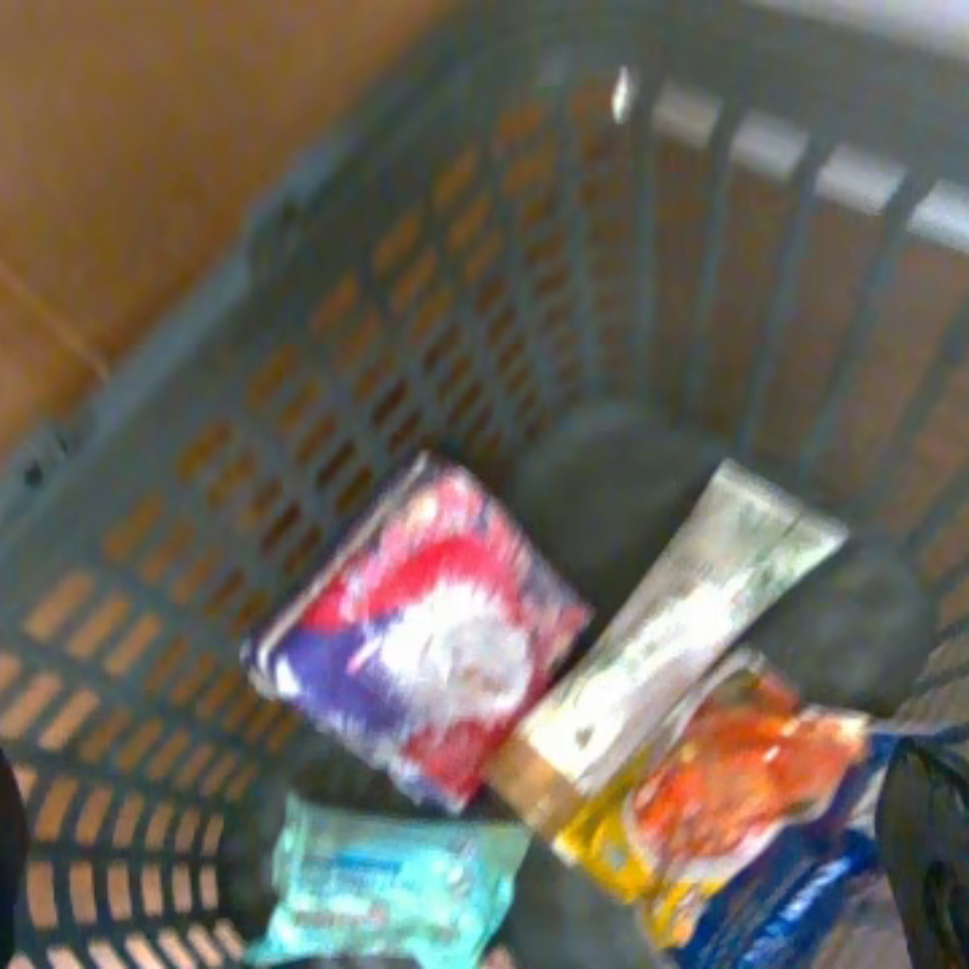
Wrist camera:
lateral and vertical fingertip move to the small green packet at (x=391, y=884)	Left by 1.1 inches / down by 10.4 inches
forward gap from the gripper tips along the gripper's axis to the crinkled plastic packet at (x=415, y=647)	9.4 inches
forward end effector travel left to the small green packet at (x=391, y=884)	8.1 inches
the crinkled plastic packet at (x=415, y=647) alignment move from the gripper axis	Left by 0.7 inches / down by 6.1 inches
